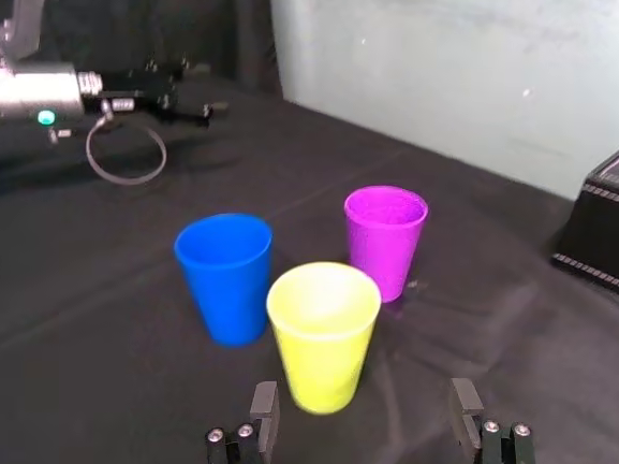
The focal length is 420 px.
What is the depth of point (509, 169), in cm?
83.2
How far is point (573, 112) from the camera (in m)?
0.708
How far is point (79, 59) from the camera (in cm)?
77.2
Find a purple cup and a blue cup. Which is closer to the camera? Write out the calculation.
Purple cup: pixel (386, 237), depth ≈ 30.7 cm
Blue cup: pixel (225, 277), depth ≈ 26.6 cm
Comparison: 26.6 < 30.7
Closer to the camera: blue cup
